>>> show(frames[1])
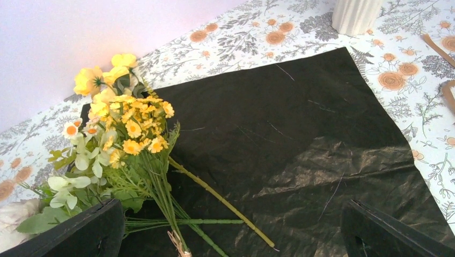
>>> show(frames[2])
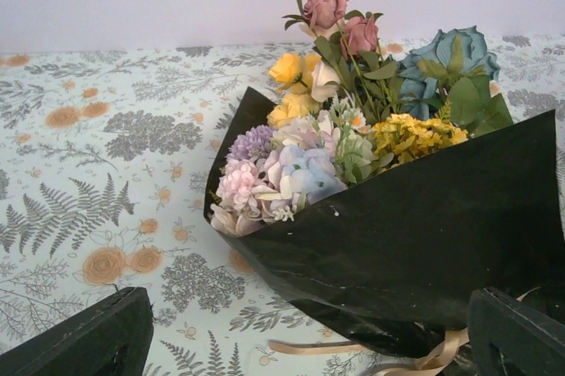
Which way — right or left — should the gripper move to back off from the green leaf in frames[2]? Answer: left
